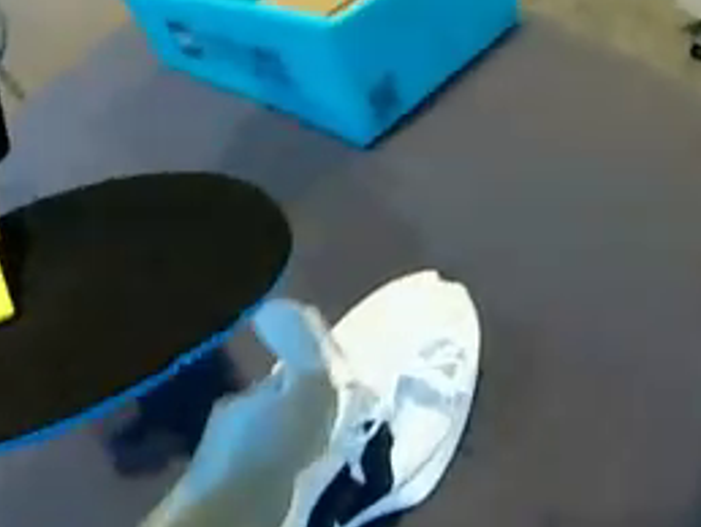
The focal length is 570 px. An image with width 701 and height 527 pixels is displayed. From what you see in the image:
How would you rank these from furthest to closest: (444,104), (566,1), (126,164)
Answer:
(566,1)
(126,164)
(444,104)

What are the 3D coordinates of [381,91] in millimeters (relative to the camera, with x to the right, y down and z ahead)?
(35, -162, 523)

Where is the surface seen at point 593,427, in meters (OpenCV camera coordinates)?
(0.171, 0.100, 0.357)

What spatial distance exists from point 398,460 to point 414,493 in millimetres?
33

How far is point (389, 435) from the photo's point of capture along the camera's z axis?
1.041 ft

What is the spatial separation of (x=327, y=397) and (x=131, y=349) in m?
0.165

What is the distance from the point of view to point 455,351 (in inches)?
13.38

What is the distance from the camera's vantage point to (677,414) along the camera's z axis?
0.352 meters

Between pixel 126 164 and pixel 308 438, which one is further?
pixel 126 164

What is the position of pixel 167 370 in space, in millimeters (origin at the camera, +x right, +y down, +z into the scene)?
(-49, 28, 144)

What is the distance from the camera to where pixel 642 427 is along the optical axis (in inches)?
13.81

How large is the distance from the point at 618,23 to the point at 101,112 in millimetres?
2161

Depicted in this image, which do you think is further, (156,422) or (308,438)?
(156,422)

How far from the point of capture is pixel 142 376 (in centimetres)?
14.1

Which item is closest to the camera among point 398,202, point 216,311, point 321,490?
point 216,311

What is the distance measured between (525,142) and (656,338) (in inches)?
8.63

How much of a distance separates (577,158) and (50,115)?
0.695m

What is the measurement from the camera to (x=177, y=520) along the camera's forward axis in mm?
278

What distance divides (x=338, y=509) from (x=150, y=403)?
20.3 cm

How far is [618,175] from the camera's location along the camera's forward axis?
0.485 meters

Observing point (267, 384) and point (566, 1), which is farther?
point (566, 1)

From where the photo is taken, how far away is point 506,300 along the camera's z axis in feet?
1.397

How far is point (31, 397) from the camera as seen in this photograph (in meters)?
0.130
